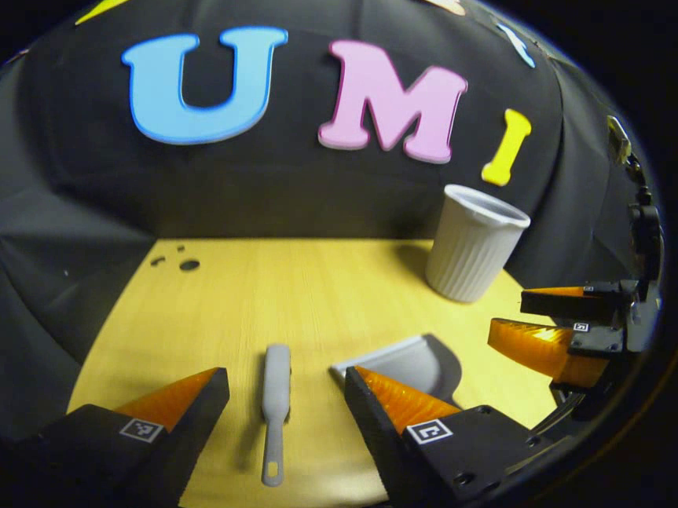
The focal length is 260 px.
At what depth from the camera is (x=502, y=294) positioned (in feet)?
1.891

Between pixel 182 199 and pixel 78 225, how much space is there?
31.0cm

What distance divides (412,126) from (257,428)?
69.8 cm

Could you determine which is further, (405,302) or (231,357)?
(405,302)

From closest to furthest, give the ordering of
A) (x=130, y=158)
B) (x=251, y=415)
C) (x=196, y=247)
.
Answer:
(x=251, y=415)
(x=130, y=158)
(x=196, y=247)

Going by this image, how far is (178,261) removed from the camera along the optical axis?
1.717 ft

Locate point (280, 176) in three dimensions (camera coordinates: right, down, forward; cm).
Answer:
(-12.6, -20.0, 52.8)

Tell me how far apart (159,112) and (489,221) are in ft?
2.222

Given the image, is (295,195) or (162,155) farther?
(295,195)

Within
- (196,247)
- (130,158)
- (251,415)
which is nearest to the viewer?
(251,415)

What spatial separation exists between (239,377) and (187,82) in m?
0.600

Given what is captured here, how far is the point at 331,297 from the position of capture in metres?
0.500

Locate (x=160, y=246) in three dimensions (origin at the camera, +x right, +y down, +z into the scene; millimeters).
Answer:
(-487, -26, 567)

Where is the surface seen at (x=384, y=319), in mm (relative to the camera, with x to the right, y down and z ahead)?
(90, 139, 460)

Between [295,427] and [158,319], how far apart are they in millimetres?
321

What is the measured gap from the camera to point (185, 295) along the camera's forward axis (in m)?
0.428

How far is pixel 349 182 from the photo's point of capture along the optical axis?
1.901 feet

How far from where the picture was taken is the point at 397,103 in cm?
45.8

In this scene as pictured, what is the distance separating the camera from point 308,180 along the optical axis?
0.555 metres

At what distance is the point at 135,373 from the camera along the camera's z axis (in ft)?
0.809

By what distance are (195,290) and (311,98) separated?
0.514 metres

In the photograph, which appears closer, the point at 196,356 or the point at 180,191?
the point at 196,356

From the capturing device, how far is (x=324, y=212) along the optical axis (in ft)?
2.047
